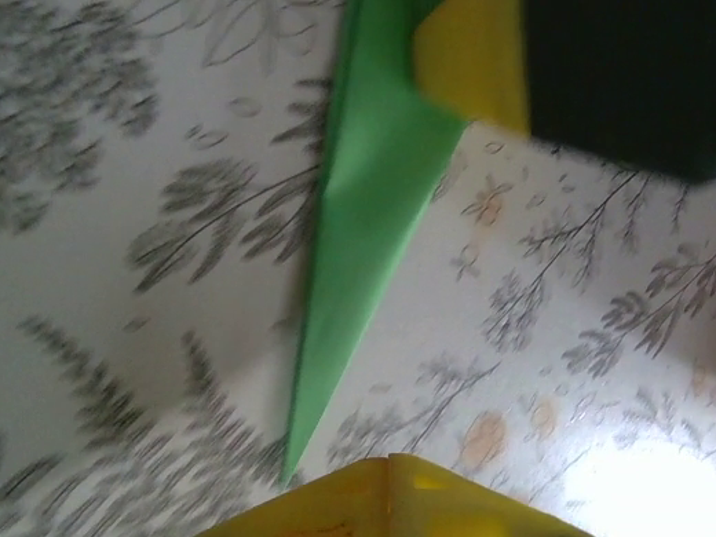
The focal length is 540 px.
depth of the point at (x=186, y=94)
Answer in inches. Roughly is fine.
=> Somewhere near 4 inches.
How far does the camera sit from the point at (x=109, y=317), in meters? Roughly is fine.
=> 0.10 meters from the camera.
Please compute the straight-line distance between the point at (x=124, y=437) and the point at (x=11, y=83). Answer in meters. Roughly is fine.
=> Close to 0.07 meters.
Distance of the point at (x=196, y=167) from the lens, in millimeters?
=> It's roughly 109 millimeters from the lens.
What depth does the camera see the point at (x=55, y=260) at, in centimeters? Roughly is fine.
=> Looks like 10 centimeters.
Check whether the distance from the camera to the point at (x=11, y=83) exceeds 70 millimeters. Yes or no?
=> Yes.
